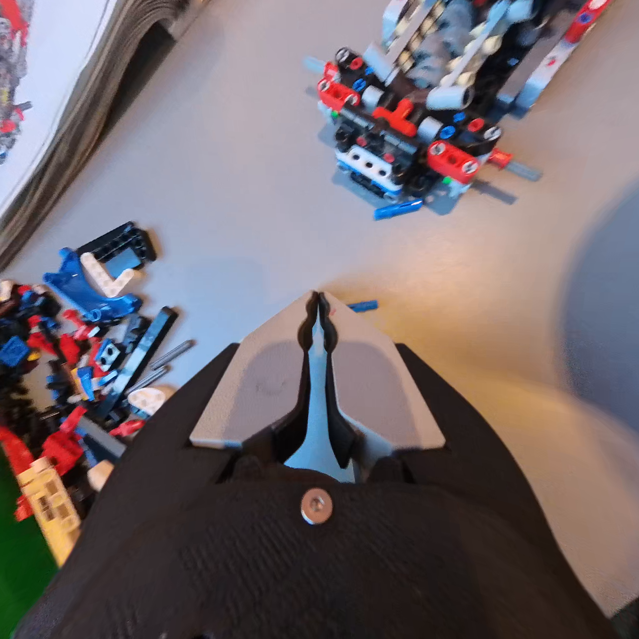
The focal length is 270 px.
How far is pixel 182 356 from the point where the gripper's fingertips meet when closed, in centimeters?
9.8

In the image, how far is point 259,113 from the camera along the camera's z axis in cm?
16.7

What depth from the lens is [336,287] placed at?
153 mm

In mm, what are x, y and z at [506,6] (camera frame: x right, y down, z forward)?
(73, -122, 105)

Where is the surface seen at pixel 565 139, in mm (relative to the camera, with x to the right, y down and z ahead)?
(121, -88, 132)

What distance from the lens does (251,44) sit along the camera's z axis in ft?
0.56

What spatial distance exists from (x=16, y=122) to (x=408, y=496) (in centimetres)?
30.9

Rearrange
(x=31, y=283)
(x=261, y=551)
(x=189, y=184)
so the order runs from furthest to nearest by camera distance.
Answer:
(x=31, y=283) → (x=189, y=184) → (x=261, y=551)

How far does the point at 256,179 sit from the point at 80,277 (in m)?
0.14

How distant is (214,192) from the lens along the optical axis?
171 mm

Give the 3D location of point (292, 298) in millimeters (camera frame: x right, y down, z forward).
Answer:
(-16, -13, 158)

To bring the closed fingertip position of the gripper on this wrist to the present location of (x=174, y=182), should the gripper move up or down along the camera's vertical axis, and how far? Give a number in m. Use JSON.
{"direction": "up", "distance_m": 0.076}

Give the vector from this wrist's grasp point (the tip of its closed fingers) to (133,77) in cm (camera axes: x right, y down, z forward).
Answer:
(-13.0, -15.4, 3.5)

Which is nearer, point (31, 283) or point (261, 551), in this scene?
point (261, 551)

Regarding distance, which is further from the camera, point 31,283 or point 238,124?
point 31,283

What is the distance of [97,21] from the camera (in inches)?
6.03

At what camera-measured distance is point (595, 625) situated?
4.1cm

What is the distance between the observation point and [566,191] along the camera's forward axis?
131 millimetres

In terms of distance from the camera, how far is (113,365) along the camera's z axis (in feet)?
0.58

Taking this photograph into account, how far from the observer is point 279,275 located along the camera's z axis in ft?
0.53

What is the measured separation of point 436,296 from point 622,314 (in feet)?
0.27

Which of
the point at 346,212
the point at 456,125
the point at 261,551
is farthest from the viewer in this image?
the point at 346,212

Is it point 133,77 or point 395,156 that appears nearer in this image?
point 395,156

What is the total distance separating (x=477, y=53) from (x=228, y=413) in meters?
0.16

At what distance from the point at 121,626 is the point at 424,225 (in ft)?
0.54

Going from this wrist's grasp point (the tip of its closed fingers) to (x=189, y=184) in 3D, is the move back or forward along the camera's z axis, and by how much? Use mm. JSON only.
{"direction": "forward", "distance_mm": 23}

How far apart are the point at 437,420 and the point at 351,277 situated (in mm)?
97
